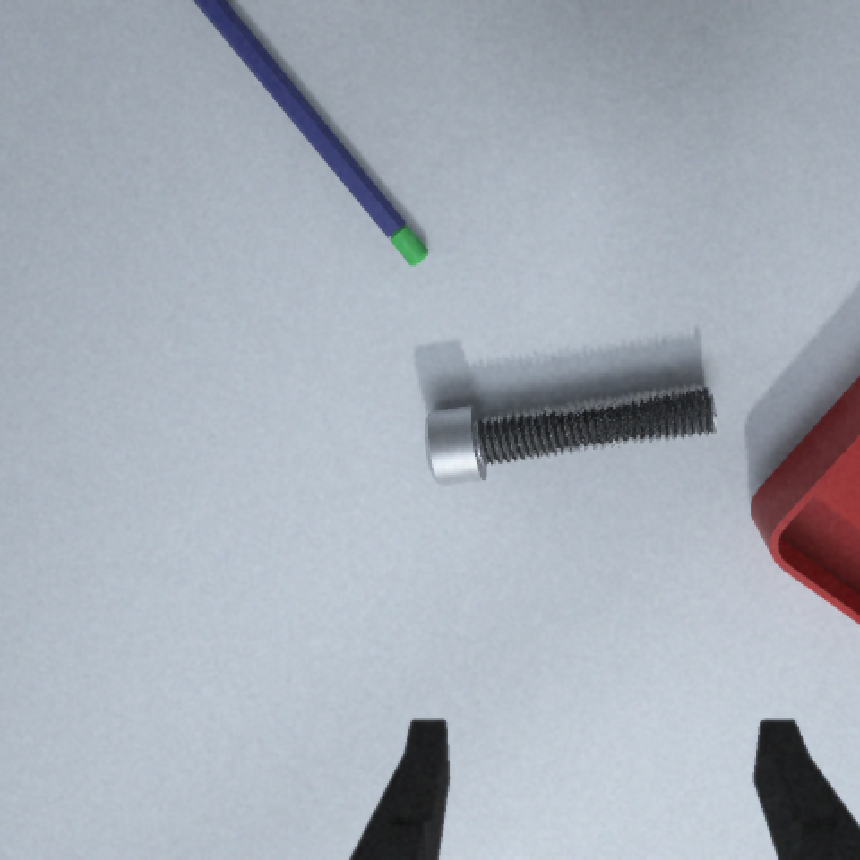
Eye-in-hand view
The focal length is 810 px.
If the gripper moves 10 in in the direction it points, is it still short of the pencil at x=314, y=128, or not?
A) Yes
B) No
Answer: B
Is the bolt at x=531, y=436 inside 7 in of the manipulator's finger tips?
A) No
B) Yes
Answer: B
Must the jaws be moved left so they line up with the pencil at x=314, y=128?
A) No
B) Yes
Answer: B
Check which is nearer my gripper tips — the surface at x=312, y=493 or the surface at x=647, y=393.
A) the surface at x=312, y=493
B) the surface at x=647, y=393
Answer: B
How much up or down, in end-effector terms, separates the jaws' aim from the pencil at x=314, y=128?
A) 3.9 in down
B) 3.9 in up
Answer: B
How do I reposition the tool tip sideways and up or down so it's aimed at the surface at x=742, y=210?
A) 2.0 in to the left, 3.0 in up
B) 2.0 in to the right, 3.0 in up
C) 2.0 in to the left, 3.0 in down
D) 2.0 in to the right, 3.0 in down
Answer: B
